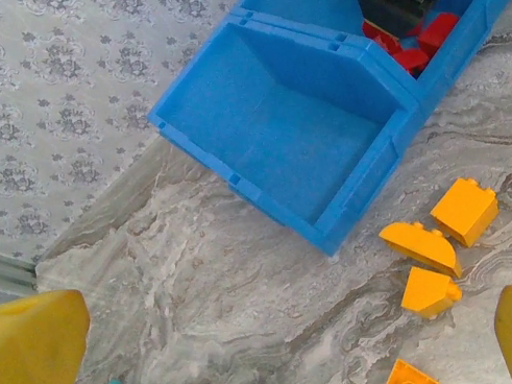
Only counting the approach direction, the blue tray located at column 291, row 104 is forward of the fingertip plane by 412 mm.
The lateral shift required before the jaws line up with the blue tray located at column 291, row 104 is 4 mm to the right.
